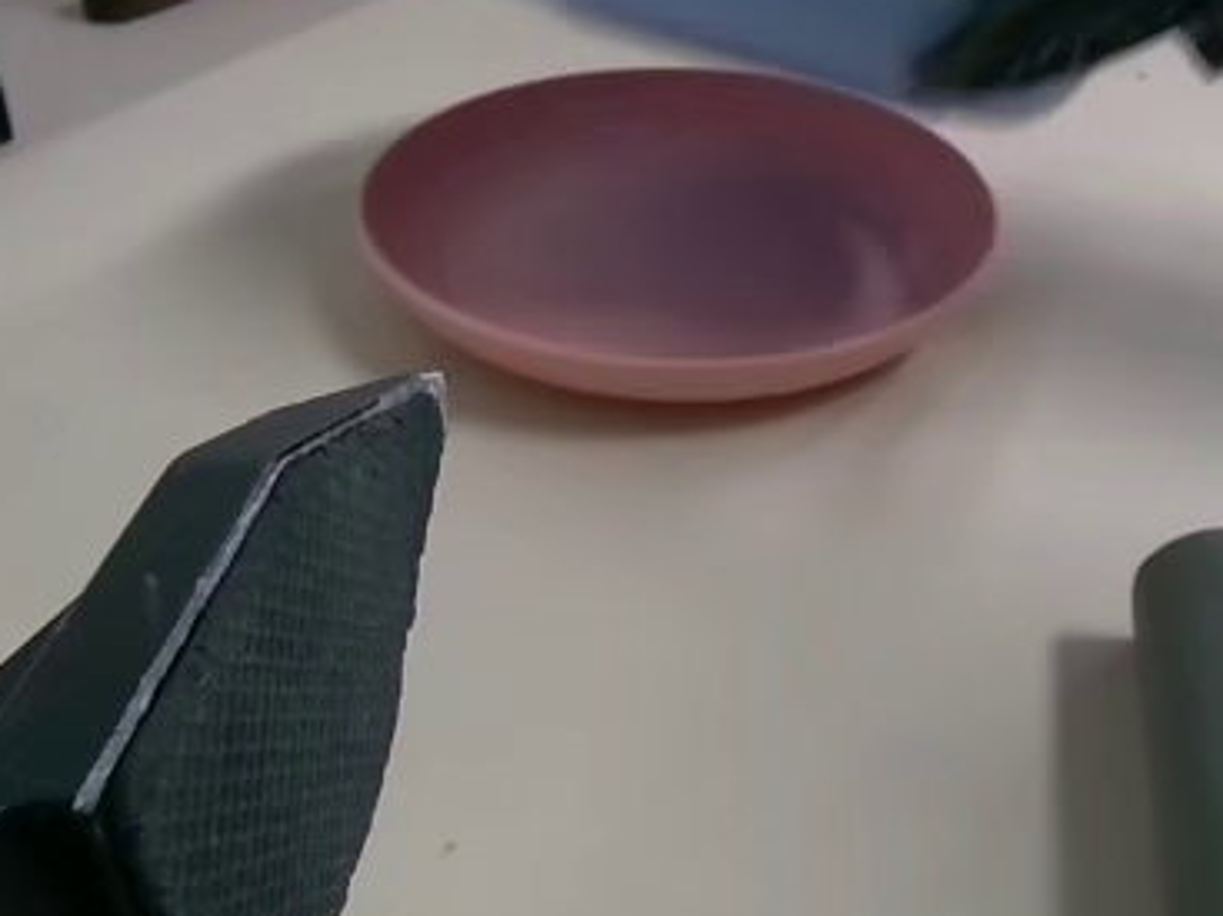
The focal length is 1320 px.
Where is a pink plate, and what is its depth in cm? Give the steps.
Location: (858, 231)
Endpoints: (364, 236), (994, 236)
Size in pixels = 994 - 364 = 630 px
Real size ≈ 18.1 cm
Distance = focal length * real size / size in pixels = 1320 * 18.1 / 630 = 37.9 cm
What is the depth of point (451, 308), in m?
0.363
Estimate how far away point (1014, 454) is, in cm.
33.3
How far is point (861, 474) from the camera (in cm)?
32.3
